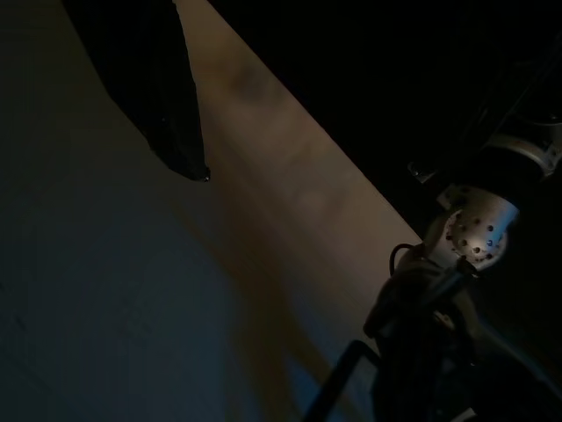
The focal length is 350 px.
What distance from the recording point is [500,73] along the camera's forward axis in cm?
6.8

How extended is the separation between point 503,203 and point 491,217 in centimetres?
1.8

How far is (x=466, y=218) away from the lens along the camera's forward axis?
30.7cm

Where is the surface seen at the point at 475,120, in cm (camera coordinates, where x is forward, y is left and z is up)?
(7.7, -4.4, 2.2)

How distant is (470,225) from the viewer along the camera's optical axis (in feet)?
0.997

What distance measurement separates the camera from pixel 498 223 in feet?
0.982

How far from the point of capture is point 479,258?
29.6cm

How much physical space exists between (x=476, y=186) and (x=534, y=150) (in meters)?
0.054

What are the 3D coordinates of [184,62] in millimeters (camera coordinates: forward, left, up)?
(80, 22, 36)

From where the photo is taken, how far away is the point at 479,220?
0.302 m

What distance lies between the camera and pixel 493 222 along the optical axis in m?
0.299

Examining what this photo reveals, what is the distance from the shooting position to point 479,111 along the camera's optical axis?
0.246 ft

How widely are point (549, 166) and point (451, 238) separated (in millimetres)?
106

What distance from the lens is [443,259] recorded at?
300 millimetres

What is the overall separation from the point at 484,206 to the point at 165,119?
305mm

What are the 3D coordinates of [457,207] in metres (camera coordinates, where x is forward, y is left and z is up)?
(0.322, -0.165, 0.010)
